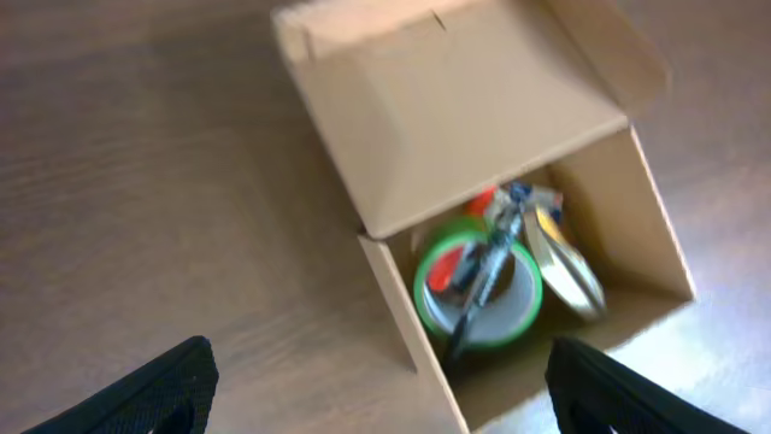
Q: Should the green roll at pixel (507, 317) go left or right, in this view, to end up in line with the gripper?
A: left
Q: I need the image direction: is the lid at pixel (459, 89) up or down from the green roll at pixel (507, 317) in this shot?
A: up
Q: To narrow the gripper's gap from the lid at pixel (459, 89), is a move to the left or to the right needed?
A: right
